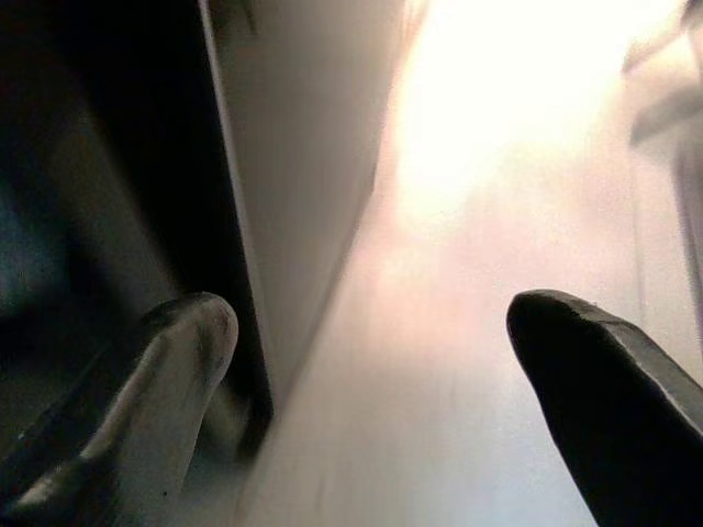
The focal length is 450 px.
Not the pixel distance, the real one: how far is pixel (614, 272) from pixel (114, 351)? Give it in centimetres. Number only. -> 93.8
So how much further back is pixel (656, 183) than pixel (554, 402), then? Give it in centimetres. Number only. -> 85.2
How far is pixel (361, 301) to pixel (656, 183)? Give it in centimetres. Number only. -> 69.2
Give an estimate of the distance between pixel (332, 333) and pixel (361, 315). Give it in centimetres. Number only. -> 6.1
